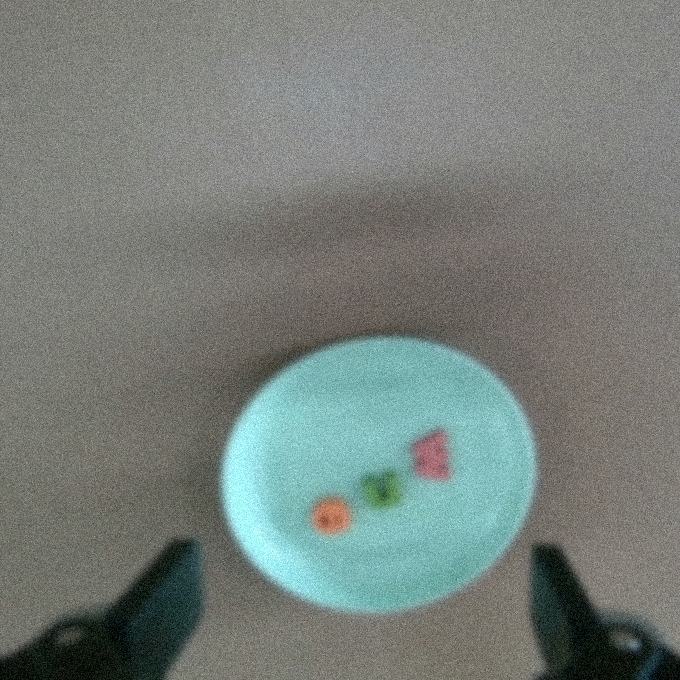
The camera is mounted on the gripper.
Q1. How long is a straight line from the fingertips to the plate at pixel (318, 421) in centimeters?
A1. 20.2 cm

